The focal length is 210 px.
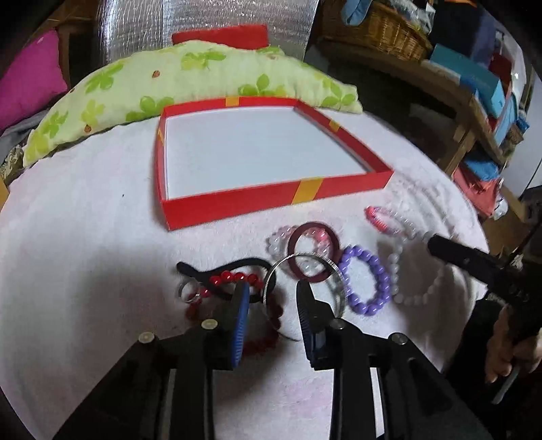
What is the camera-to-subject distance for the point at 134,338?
103 mm

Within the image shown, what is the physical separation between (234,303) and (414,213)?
0.836 ft

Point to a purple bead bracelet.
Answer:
(368, 284)

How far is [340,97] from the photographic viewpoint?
43.9cm

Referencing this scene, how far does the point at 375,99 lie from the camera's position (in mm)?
822

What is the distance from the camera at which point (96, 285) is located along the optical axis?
11.6cm

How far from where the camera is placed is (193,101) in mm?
295

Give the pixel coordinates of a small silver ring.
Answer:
(188, 291)

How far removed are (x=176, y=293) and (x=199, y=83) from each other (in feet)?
1.266

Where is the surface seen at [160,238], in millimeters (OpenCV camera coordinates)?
(-91, 5, 155)

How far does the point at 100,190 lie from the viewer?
17.6 centimetres

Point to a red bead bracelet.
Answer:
(237, 279)

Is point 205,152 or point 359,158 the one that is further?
point 359,158

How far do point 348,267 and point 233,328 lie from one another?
0.388 feet

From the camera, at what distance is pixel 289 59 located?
0.380 metres

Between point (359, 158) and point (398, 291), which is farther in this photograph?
point (359, 158)

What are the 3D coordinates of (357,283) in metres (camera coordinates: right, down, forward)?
(0.070, 0.042, 0.156)

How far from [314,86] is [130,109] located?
41.2 centimetres

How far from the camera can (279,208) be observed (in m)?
0.192

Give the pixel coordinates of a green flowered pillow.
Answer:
(190, 78)

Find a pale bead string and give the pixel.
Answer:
(407, 271)

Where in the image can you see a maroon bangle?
[313, 252]

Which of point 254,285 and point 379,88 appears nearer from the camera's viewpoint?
point 254,285
